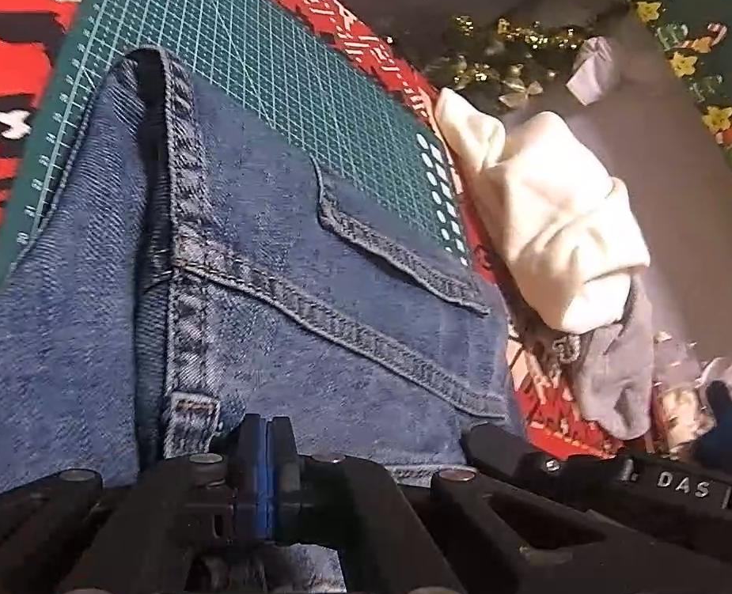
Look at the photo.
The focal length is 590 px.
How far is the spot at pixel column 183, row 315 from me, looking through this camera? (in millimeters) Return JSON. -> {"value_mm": 145}
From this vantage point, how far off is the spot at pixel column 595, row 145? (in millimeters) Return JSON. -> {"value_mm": 1459}
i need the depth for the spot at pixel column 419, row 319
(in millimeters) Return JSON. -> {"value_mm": 241}
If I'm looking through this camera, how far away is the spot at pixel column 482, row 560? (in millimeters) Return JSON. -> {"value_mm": 77}
